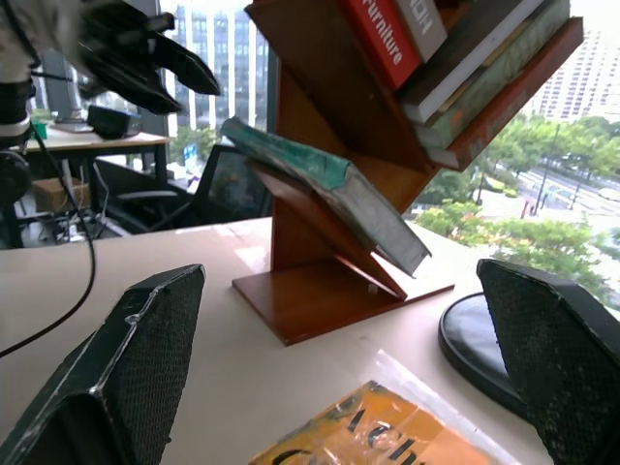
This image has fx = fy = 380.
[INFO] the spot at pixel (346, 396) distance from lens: 12.0 inches
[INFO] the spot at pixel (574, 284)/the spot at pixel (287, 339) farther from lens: the spot at pixel (287, 339)
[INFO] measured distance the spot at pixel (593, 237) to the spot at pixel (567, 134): 11.2 inches
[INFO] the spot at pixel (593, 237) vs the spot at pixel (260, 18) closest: the spot at pixel (260, 18)
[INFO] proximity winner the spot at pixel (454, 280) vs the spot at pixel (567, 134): the spot at pixel (454, 280)
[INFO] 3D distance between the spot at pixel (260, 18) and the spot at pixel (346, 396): 14.5 inches
